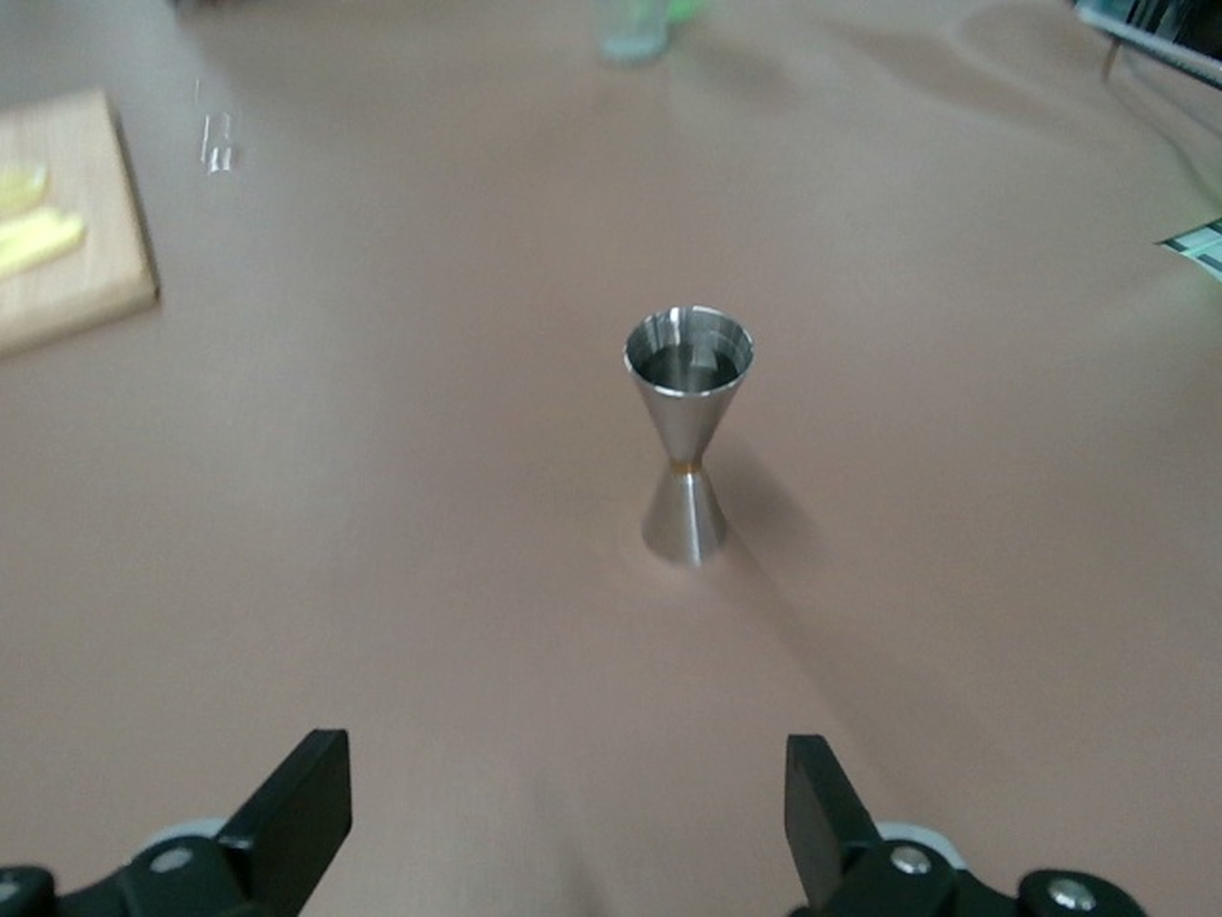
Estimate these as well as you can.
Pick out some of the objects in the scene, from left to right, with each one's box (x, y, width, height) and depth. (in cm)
wooden cutting board: [0, 90, 157, 263], 49.4 cm
yellow fruit slice: [0, 206, 86, 73], 52.1 cm
silver metal jigger: [624, 306, 130, 259], 30.0 cm

